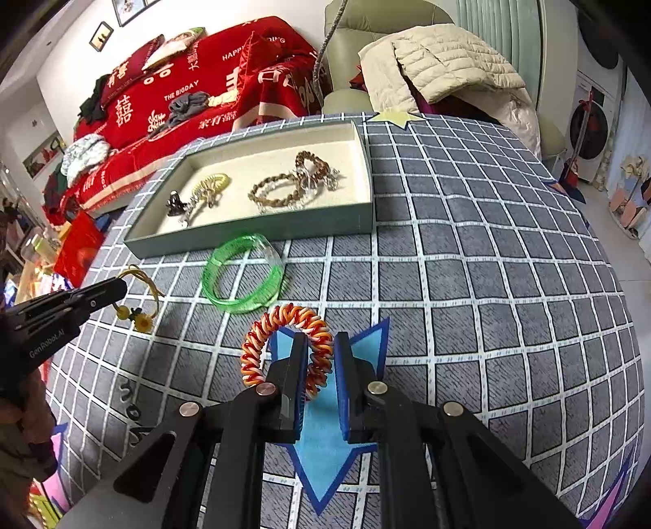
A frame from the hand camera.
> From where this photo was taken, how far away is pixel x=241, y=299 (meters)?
The camera sees pixel x=241, y=299 at a depth of 0.19 m.
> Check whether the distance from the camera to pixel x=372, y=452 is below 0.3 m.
Yes
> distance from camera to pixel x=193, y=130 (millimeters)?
The camera is separated from pixel x=193, y=130 by 929 mm.
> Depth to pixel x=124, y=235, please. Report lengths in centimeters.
The estimated depth of pixel x=124, y=235 from the camera is 31 cm.
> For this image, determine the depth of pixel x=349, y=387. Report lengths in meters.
From where the picture was taken, pixel x=349, y=387 is about 0.07 m away.
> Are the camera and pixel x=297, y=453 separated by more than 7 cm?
Yes
